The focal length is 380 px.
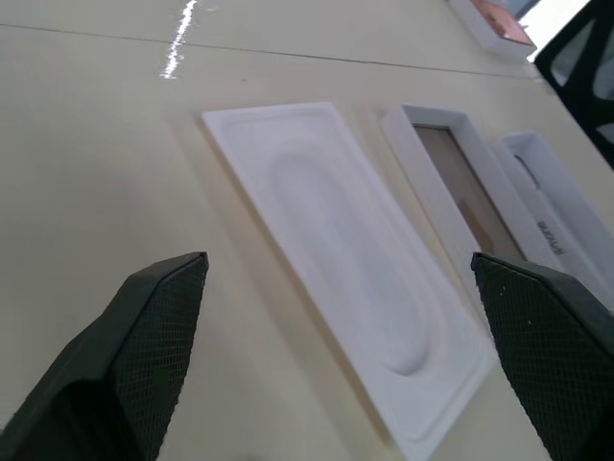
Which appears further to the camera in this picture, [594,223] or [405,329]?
[594,223]

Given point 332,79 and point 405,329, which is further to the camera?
point 332,79

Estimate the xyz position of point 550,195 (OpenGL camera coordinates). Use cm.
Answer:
(22.4, 3.6, -34.7)

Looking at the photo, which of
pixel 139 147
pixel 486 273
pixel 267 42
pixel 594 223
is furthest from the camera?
pixel 594 223

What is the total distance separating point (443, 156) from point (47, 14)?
0.246 meters

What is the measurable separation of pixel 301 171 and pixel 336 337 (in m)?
0.084

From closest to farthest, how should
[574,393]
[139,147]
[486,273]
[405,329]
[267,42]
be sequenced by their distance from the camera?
1. [574,393]
2. [486,273]
3. [139,147]
4. [405,329]
5. [267,42]

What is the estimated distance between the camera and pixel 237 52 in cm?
20.9

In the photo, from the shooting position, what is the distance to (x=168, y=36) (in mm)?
186

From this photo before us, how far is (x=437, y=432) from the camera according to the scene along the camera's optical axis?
6.53 inches

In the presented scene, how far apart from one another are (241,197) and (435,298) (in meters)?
0.117

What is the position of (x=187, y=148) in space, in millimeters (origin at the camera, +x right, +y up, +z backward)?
(-52, 37, -162)

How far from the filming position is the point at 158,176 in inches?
5.89

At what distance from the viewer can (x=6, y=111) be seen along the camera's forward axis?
129mm

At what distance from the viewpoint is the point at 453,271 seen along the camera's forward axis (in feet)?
0.732

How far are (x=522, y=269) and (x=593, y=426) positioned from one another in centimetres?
3.3

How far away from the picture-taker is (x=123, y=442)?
60 millimetres

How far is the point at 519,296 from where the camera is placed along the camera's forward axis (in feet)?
0.266

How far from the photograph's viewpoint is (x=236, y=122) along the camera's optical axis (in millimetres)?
183

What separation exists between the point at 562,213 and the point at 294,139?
0.935 feet

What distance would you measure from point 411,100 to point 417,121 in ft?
0.083

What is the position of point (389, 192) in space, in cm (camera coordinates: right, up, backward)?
(4.8, 2.4, -22.4)

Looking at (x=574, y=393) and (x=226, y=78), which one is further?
(x=226, y=78)
